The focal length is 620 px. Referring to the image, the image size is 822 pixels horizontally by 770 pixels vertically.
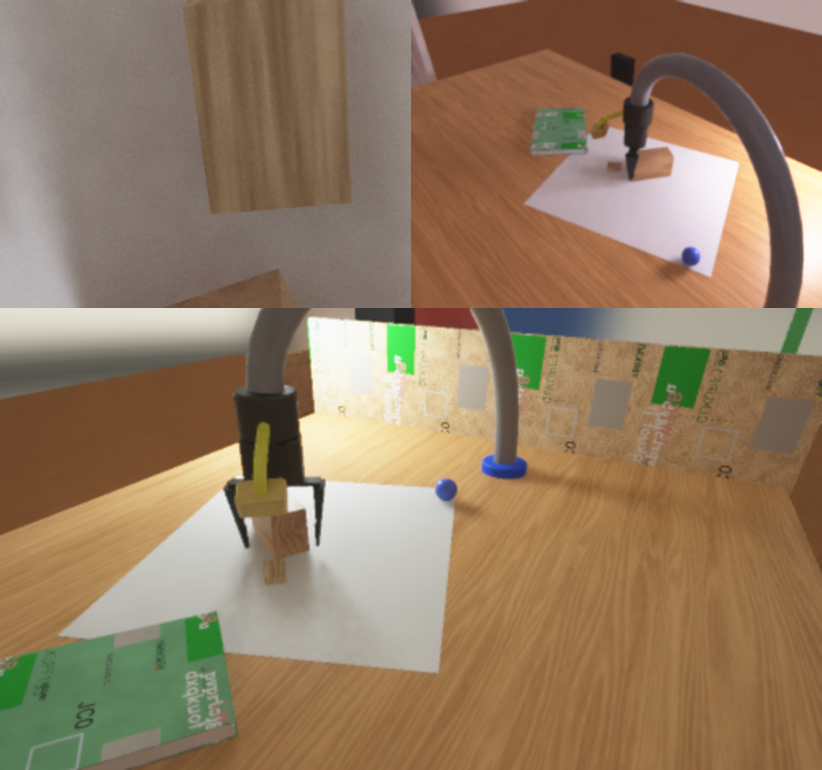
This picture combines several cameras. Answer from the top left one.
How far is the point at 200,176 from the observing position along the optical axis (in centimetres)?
13.1

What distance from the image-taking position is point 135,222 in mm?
137

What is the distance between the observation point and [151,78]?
12.4 centimetres

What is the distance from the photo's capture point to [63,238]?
0.458 ft

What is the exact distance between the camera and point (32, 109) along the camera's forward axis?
128mm

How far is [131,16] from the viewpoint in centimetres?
11.9

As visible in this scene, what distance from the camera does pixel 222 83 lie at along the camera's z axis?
0.108 m

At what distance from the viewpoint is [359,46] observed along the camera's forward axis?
11.8 centimetres

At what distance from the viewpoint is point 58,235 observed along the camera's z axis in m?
0.139
